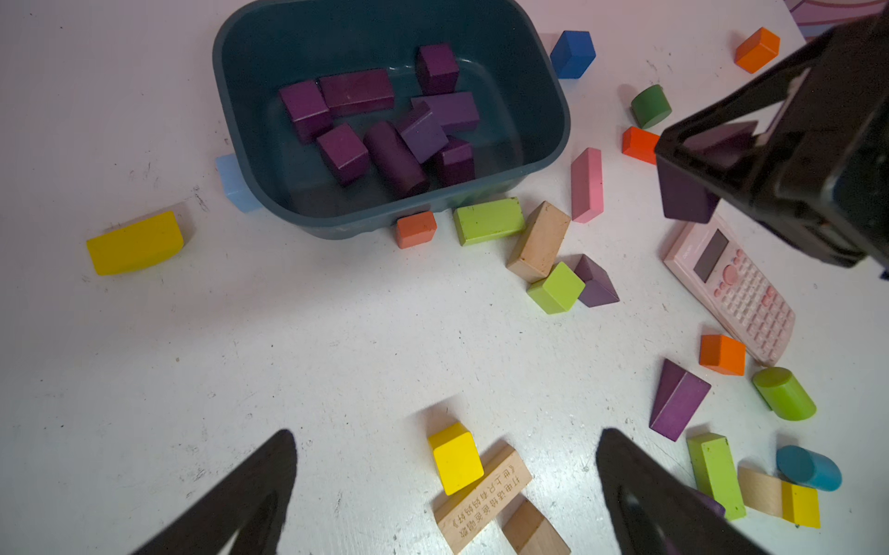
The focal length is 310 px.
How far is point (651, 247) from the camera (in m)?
0.318
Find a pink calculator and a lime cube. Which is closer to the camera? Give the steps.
Pink calculator: at (736, 293), depth: about 31.0 cm
Lime cube: at (555, 288), depth: about 25.5 cm
Comparison: 25.5 < 31.0
Closer: lime cube
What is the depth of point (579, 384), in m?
0.273
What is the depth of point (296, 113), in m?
0.238
